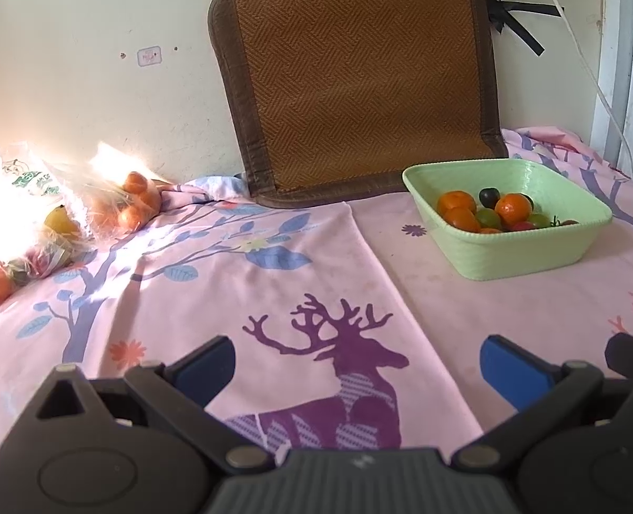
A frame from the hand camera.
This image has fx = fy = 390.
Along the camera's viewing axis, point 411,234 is 39 centimetres out.
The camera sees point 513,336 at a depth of 25 centimetres.
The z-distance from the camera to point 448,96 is 51 centimetres.
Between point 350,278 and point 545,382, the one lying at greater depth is point 350,278.
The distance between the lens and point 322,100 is 50 centimetres.
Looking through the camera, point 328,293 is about 32 centimetres away.
